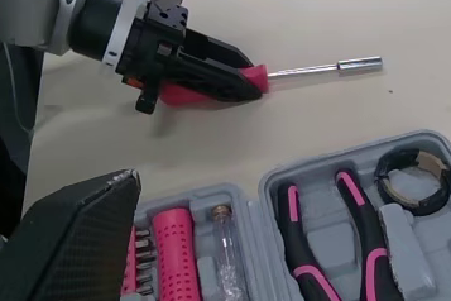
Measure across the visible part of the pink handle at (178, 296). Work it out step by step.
Actual size ~ 2.0 cm
Edges: (160, 298), (198, 294)
Apparent size = sqrt((198 - 160)**2 + (298 - 294)**2) = 38 px
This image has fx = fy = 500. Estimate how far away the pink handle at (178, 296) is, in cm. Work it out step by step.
Depth = focal length * actual size / apparent size = 500 * 2.0 / 38 = 26.3 cm
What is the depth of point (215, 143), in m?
0.359
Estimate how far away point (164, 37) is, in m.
0.334
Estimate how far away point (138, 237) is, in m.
0.301
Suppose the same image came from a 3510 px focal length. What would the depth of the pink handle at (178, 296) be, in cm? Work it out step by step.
Depth = focal length * actual size / apparent size = 3510 * 2.0 / 38 = 184.7 cm
